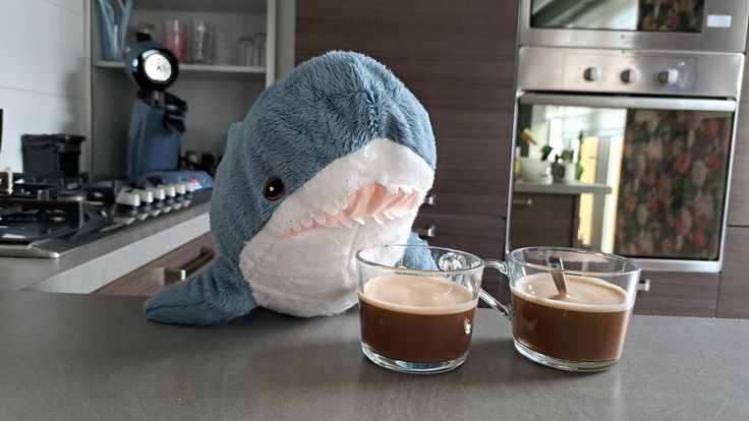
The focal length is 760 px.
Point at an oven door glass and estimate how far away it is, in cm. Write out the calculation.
Location: (622, 174)
Opposite edges: (516, 172), (726, 178)
Apparent size = √((726 - 516)² + (178 - 172)²) = 210 px
True size ≈ 47.0 cm
Distance from the camera = focal length · true size / apparent size = 760 · 47.0 / 210 = 170.1 cm
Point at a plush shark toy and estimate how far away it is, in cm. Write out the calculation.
Location: (308, 192)
Opposite edges: (207, 322), (398, 80)
Apparent size = √((398 - 207)² + (322 - 80)²) = 308 px
True size ≈ 26.8 cm
Distance from the camera = focal length · true size / apparent size = 760 · 26.8 / 308 = 66.1 cm
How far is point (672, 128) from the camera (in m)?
1.698
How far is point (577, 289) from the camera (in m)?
0.656
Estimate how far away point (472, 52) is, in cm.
165.8
